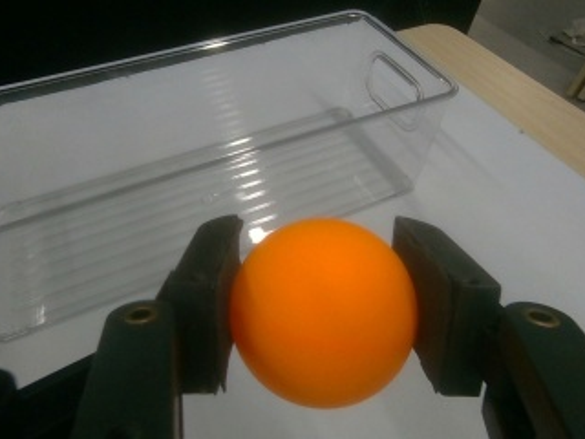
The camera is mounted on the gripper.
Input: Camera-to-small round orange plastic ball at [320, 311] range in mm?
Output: Around 71 mm.
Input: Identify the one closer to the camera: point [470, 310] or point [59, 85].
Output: Point [470, 310].
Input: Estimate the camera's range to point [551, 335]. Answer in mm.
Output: Around 62 mm.
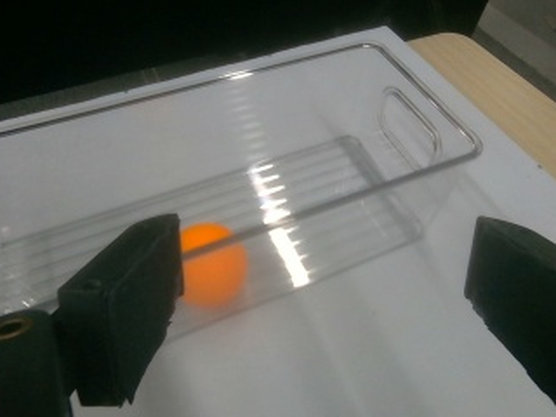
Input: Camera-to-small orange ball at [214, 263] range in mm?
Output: Around 154 mm.
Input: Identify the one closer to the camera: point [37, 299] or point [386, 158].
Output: Point [37, 299].
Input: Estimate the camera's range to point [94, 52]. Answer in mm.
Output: Around 1149 mm.
